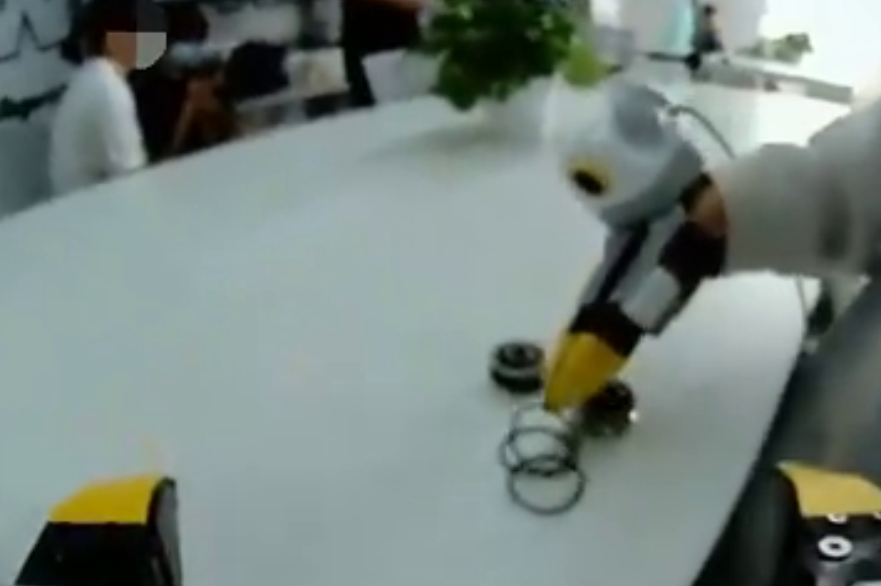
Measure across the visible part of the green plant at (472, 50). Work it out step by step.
Physical span ≈ 26.6 cm
Edges: (422, 43), (565, 63)
Apparent span = √((565 − 422)² + (63 − 43)²) = 144 px
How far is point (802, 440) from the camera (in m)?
0.289
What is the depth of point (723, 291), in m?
0.461
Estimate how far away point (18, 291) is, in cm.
50.0
